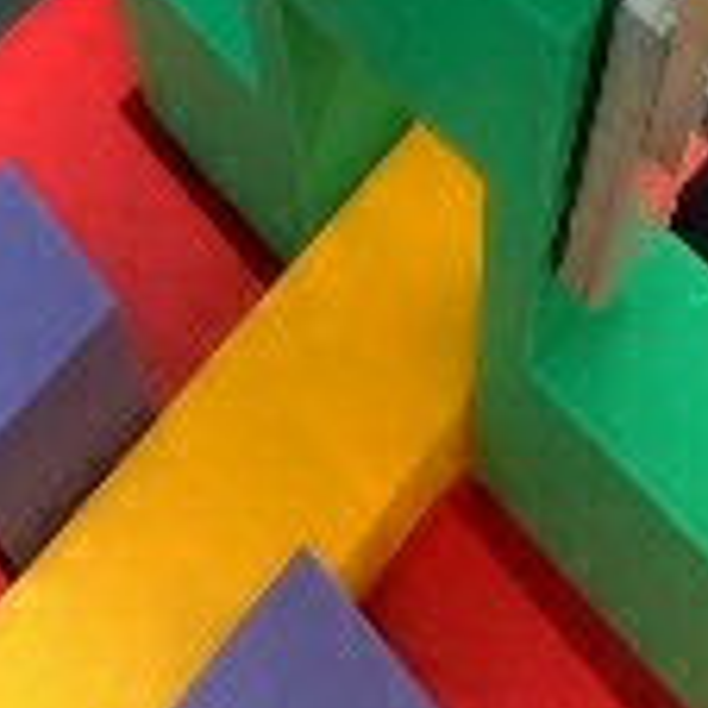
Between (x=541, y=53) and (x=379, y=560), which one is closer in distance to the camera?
(x=541, y=53)

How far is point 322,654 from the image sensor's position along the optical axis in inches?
5.05

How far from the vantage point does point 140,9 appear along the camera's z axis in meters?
0.196

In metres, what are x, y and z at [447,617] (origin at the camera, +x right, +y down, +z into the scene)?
(0.018, 0.037, 0.189)

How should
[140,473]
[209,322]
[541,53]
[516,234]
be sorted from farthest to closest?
[209,322], [140,473], [516,234], [541,53]

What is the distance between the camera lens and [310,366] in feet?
0.573

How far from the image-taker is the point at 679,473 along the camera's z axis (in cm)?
14.4

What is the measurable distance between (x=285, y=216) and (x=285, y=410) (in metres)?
0.037

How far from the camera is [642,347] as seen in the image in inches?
5.95

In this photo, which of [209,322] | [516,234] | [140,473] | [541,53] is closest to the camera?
[541,53]

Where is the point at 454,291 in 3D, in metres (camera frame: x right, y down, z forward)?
(0.018, -0.009, 0.180)

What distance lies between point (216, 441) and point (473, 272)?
0.052 m

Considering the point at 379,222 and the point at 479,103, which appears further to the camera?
the point at 379,222

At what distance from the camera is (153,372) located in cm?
20.5

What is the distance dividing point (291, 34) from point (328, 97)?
0.064 ft

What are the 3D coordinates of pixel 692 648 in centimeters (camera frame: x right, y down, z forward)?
(5.5, 3.6, 16.1)

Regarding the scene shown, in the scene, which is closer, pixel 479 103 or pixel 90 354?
pixel 479 103

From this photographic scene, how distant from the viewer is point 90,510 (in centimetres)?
16.6

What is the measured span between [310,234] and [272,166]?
0.013 metres

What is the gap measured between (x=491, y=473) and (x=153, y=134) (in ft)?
0.359

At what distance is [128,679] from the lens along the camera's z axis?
0.157 meters

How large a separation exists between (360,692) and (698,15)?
0.240 ft

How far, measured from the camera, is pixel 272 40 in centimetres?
15.7
